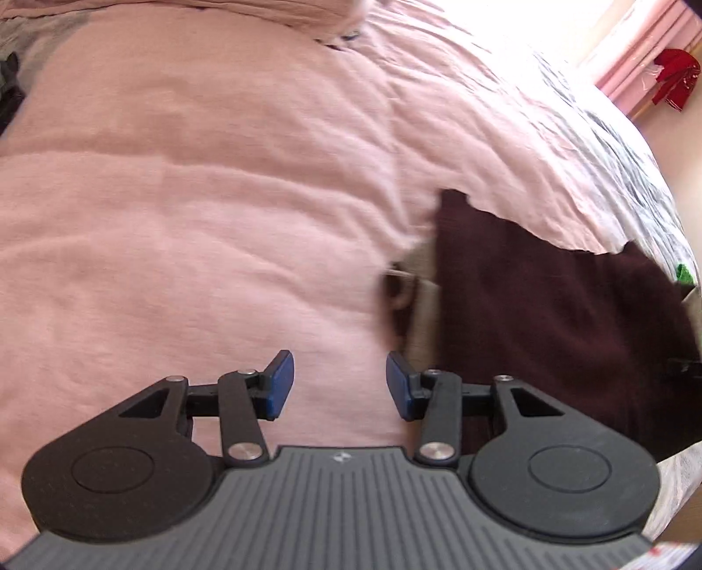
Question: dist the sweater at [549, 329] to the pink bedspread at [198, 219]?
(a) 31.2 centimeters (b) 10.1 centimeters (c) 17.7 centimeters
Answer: (a) 31.2 centimeters

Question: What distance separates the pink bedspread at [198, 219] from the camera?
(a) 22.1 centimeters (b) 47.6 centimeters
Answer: (a) 22.1 centimeters

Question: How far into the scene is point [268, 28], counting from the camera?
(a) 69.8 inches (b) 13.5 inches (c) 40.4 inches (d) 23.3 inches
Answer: (b) 13.5 inches

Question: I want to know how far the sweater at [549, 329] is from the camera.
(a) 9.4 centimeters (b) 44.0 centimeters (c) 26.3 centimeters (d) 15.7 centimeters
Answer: (c) 26.3 centimeters

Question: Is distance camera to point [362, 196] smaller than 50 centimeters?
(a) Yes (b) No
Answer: (a) Yes

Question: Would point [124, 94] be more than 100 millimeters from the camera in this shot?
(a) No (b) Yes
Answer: (b) Yes

